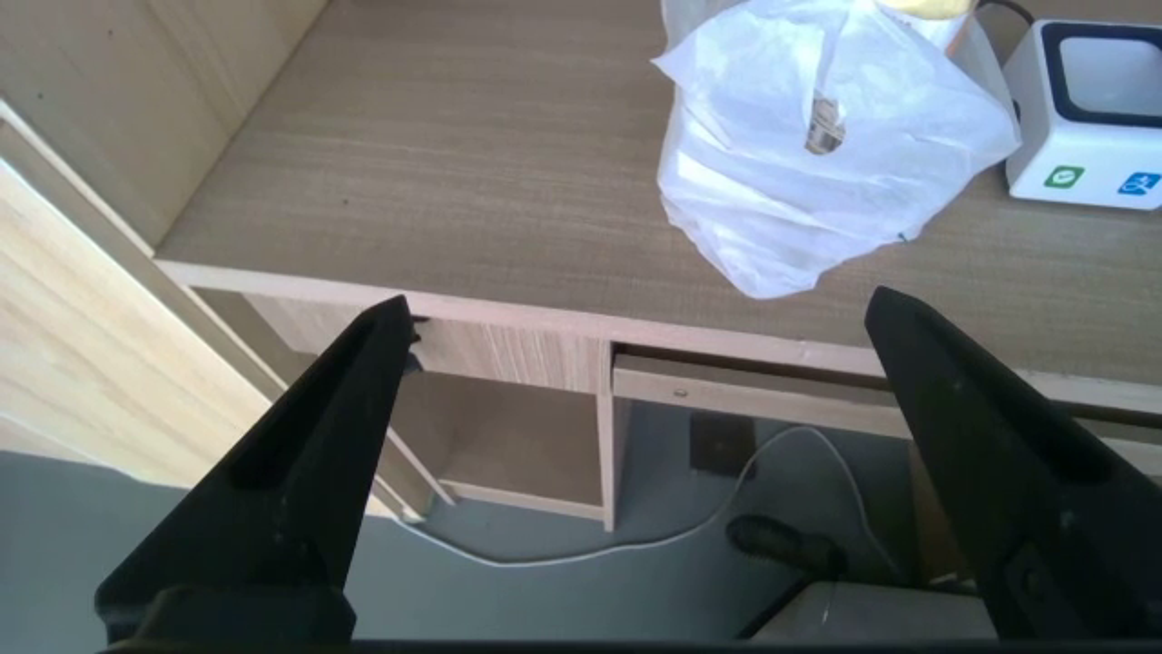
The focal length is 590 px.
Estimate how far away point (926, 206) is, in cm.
33.4
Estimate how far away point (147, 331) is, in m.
0.479
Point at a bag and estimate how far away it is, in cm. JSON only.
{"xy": [837, 129], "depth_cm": 28.6}
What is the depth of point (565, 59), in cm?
51.1
